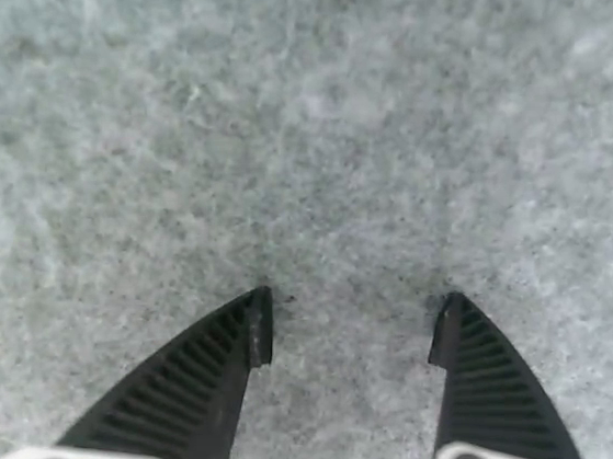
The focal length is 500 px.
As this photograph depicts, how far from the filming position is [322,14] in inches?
3.69

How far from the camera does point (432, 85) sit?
0.323 feet

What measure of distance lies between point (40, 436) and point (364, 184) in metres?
0.099

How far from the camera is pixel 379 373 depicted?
4.70 inches

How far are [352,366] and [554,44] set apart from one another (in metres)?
0.081

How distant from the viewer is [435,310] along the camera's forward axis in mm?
114

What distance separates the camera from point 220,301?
11.3cm

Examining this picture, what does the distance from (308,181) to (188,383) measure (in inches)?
1.81

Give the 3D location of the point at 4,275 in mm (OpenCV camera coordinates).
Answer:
(-67, 10, 109)

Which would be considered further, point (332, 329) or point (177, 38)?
point (332, 329)

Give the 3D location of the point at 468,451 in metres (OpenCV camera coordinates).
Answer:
(0.024, 0.033, 0.075)

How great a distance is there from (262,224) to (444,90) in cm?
4.6

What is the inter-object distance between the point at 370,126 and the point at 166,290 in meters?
0.058

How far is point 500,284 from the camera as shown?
4.42 inches

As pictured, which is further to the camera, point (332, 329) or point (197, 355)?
point (332, 329)

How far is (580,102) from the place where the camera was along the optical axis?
101 mm

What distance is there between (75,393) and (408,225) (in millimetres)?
87

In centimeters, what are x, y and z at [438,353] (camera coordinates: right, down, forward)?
(2.7, 2.5, 10.4)

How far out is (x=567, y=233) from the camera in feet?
0.358

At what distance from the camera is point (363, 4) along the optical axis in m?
0.094
